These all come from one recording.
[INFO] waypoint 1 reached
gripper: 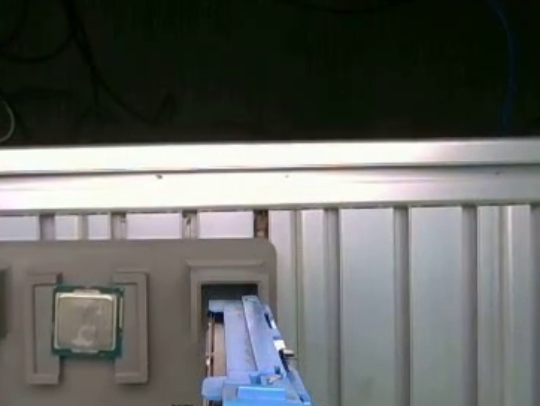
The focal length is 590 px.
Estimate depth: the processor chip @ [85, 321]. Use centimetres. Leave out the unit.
30.3
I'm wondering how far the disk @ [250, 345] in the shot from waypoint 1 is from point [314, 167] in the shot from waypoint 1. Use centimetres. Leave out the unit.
16.7
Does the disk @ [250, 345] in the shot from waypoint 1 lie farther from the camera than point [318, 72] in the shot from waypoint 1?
nope
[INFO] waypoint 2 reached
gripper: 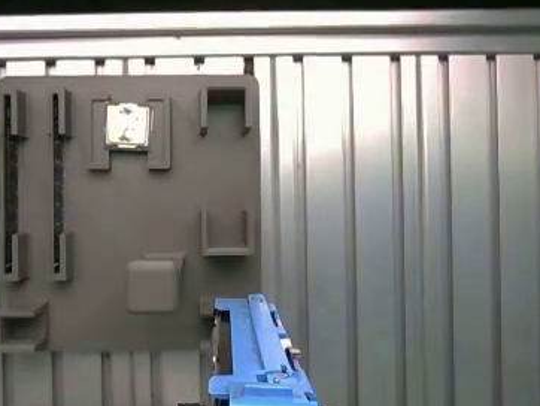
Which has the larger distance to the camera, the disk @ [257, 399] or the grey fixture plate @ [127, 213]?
grey fixture plate
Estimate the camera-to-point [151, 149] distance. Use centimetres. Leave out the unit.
45.0
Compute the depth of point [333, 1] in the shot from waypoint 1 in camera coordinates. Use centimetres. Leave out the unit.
118.0
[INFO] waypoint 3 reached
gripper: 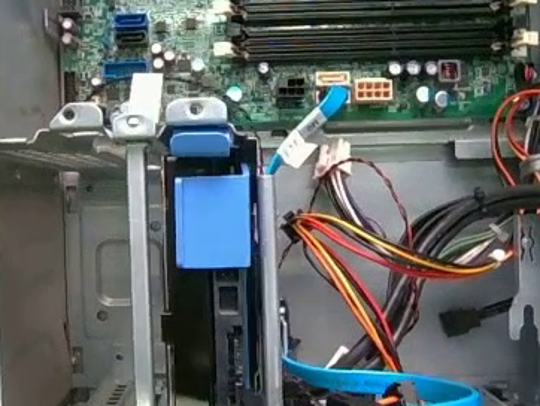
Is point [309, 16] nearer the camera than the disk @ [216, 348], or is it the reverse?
disk @ [216, 348]
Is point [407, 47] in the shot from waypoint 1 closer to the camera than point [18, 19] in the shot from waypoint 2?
nope
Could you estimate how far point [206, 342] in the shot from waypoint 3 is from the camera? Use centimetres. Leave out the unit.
17.0
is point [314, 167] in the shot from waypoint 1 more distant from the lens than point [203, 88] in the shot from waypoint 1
nope
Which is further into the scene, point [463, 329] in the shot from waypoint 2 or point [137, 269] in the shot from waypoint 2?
point [463, 329] in the shot from waypoint 2
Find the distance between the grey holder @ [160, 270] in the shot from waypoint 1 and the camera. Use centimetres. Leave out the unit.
31.7
